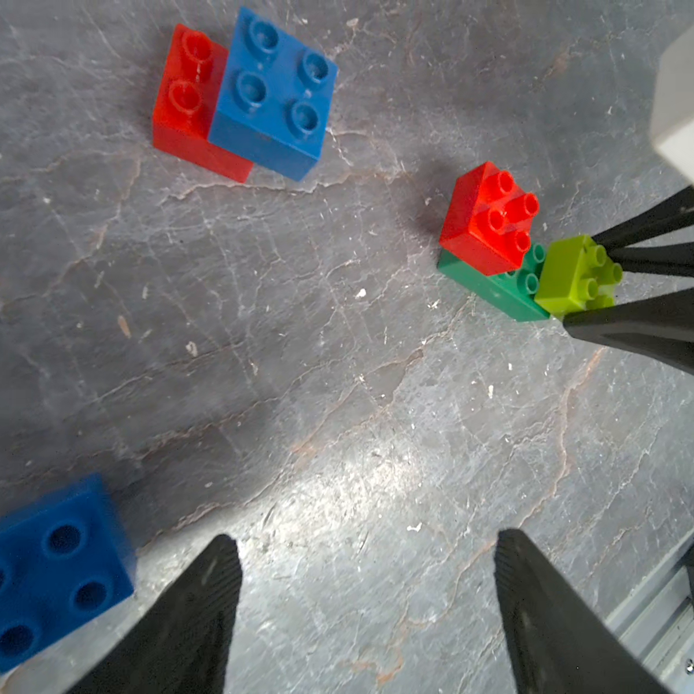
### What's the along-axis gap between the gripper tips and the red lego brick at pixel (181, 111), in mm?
71 mm

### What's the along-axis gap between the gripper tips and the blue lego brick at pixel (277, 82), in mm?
73 mm

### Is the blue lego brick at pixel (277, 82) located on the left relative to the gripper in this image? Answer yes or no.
yes

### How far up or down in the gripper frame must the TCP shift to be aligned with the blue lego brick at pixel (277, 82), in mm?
99 mm up

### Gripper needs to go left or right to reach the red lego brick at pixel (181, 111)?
left

